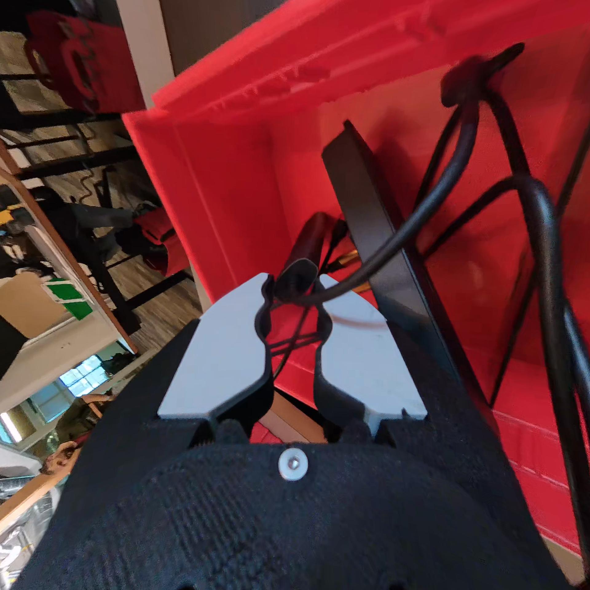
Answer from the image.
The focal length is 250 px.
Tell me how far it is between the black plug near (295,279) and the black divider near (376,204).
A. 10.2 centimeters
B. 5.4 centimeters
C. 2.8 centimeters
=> B
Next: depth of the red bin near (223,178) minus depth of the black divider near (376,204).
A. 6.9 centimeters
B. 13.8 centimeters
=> A
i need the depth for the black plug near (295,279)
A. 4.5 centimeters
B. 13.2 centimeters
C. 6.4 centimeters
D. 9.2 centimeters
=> B
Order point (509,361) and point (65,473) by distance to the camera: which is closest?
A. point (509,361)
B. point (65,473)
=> A
